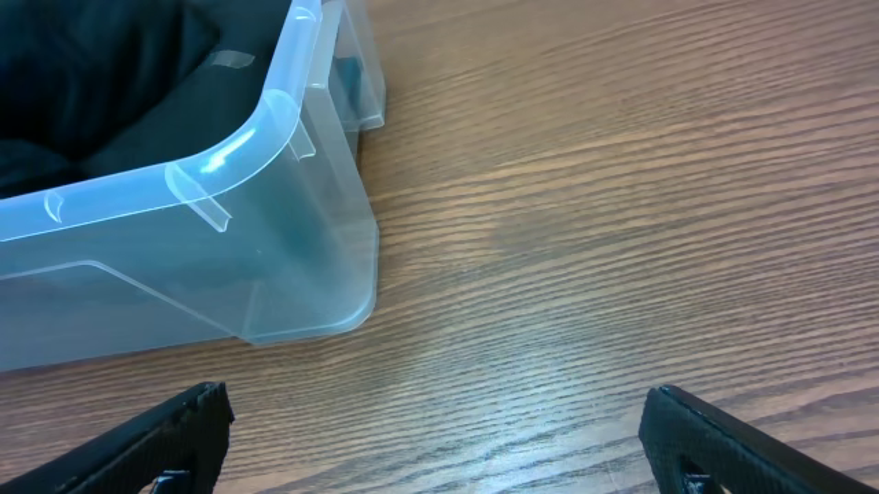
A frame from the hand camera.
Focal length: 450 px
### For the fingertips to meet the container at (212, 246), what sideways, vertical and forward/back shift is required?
8.1 cm left; 0.4 cm up; 7.4 cm forward

